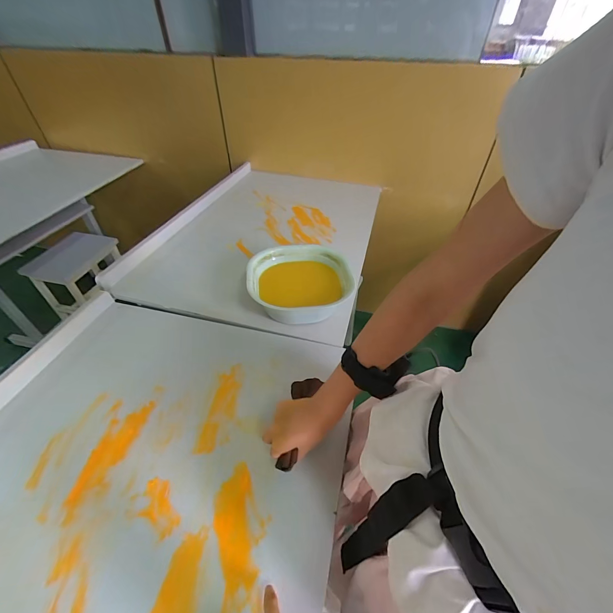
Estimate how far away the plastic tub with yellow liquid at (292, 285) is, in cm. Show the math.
Edges: (246, 286), (355, 286)
Actual size ≈ 26.6 cm
Apparent size = 355 − 246 = 109 px
Focal length ≈ 300 px
Distance = focal length × actual size / apparent size = 300 × 26.6 / 109 = 73.2 cm
